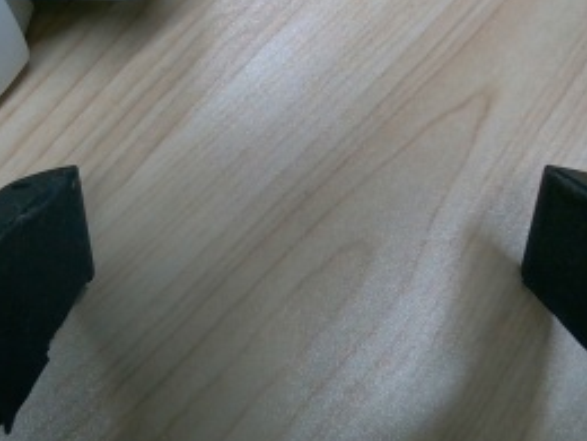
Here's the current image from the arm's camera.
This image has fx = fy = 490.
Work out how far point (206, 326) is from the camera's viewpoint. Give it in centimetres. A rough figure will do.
It's 10 cm away.
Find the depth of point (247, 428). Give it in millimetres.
Approximately 91 mm.
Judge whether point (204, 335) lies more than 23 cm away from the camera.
no
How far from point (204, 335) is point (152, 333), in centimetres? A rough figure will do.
Roughly 1 cm.
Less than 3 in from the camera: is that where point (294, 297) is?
no
